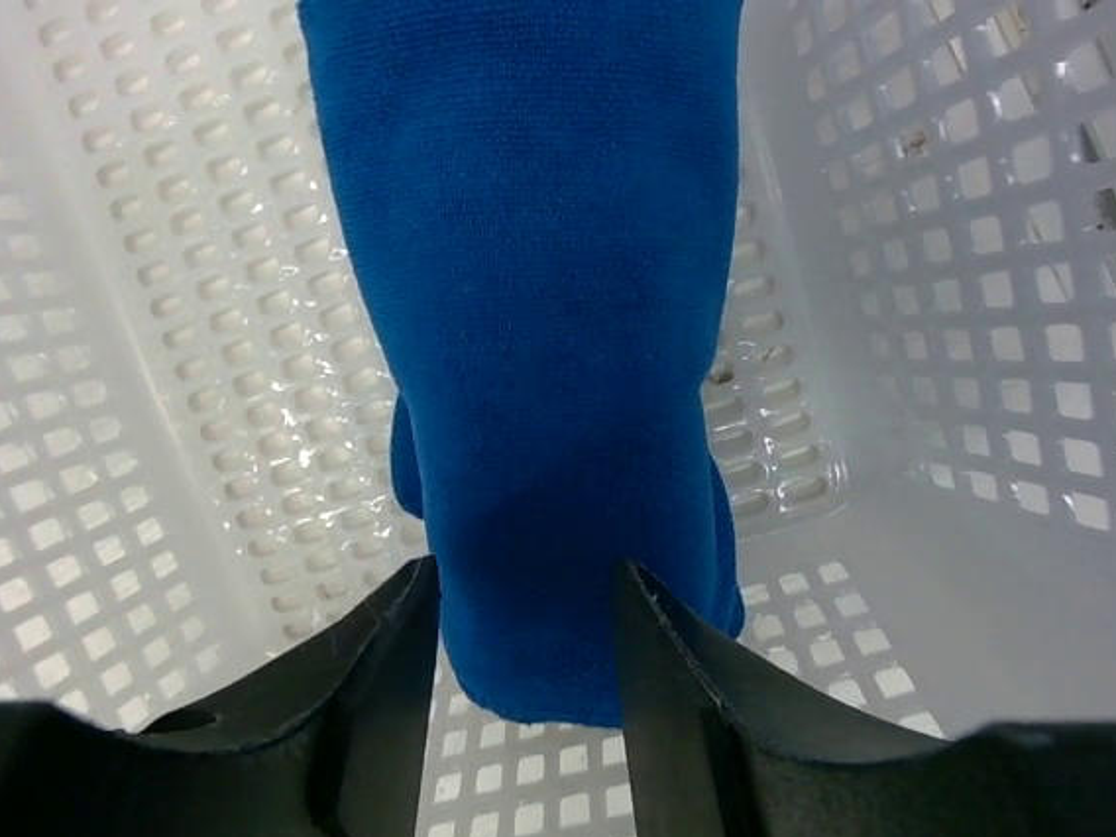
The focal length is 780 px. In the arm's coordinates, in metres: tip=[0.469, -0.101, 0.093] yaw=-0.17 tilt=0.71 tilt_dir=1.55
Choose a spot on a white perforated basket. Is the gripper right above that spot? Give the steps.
White perforated basket: pixel (142, 391)
Where the gripper would land: (526, 568)
Error right in the picture ≈ -0.121 m
Error up in the picture ≈ 0.030 m
Picture right, in the arm's axes = (cos(yaw), sin(yaw)) = (cos(-0.17), sin(-0.17)) = (0.986, -0.169)
Picture up, in the arm's axes = (-sin(yaw), cos(yaw)) = (0.169, 0.986)
Move = error right * picture right + error up * picture up = -0.121 * (0.986, -0.169) + 0.030 * (0.169, 0.986) = (-0.114, 0.050) m
Target = tip + move = (0.469, -0.101) + (-0.114, 0.050) = (0.355, -0.051) m
Length of the move = sqrt((-0.114)^2 + 0.050^2) = 0.124 m
Lined up (within 0.02 m)? 0.124 >= 0.02, so no
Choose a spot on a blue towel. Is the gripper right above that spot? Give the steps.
Blue towel: pixel (535, 152)
Where the gripper would land: (526, 568)
Error right in the picture ≈ 0.003 m
Error up in the picture ≈ 0.077 m
Picture right, in the arm's axes = (cos(yaw), sin(yaw)) = (cos(-0.17), sin(-0.17)) = (0.986, -0.169)
Picture up, in the arm's axes = (-sin(yaw), cos(yaw)) = (0.169, 0.986)
Move = error right * picture right + error up * picture up = 0.003 * (0.986, -0.169) + 0.077 * (0.169, 0.986) = (0.016, 0.075) m
Target = tip + move = (0.469, -0.101) + (0.016, 0.075) = (0.485, -0.026) m
Length of the move = sqrt(0.016^2 + 0.075^2) = 0.077 m
Lined up (within 0.02 m)? 0.077 >= 0.02, so no
